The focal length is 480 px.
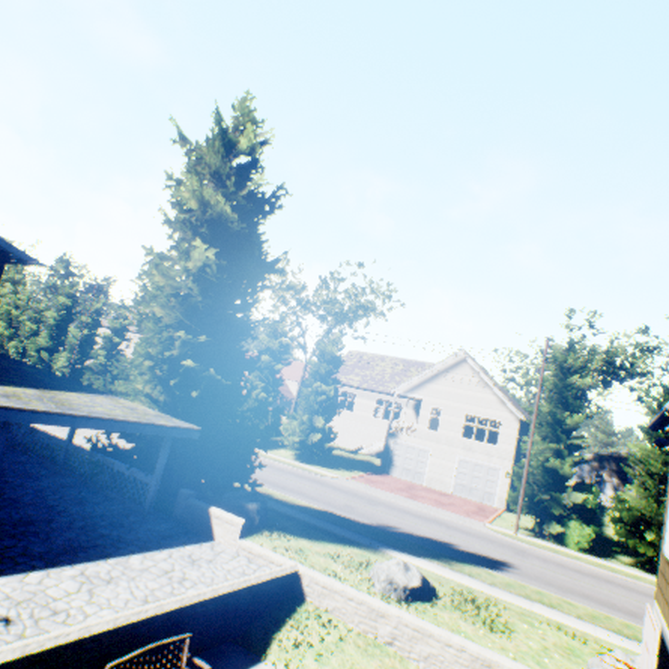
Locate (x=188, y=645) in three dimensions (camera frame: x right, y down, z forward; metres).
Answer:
(-2.68, 5.69, 8.82)

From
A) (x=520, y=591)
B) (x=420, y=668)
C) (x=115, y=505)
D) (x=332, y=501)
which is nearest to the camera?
(x=420, y=668)

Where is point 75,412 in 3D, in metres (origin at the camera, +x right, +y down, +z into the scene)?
(-6.65, 2.00, 12.24)

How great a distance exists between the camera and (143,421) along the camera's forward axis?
551 inches

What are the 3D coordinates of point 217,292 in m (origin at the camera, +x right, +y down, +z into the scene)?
(-4.19, -1.50, 17.00)

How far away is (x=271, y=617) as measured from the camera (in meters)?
11.8

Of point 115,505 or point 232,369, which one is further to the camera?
point 232,369

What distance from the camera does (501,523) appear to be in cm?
3196

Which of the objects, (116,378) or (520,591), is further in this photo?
(116,378)

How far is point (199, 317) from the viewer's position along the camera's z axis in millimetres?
17064

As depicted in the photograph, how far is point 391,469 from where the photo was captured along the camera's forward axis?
40308 millimetres

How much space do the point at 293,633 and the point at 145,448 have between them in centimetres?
872

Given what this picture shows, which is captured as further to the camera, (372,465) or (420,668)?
(372,465)

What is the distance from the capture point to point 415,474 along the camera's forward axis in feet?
129

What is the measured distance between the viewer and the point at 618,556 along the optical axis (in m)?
29.6

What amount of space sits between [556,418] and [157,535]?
25.1 metres

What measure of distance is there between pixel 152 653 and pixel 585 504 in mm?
26750

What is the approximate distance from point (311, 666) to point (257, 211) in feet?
46.0

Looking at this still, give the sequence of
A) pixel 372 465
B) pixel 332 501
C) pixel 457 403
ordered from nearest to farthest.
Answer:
pixel 332 501 < pixel 457 403 < pixel 372 465

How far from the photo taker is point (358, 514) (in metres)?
23.5

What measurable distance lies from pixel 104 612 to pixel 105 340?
49.2 m

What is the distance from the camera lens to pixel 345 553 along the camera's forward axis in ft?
54.0

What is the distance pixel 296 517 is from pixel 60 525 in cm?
915
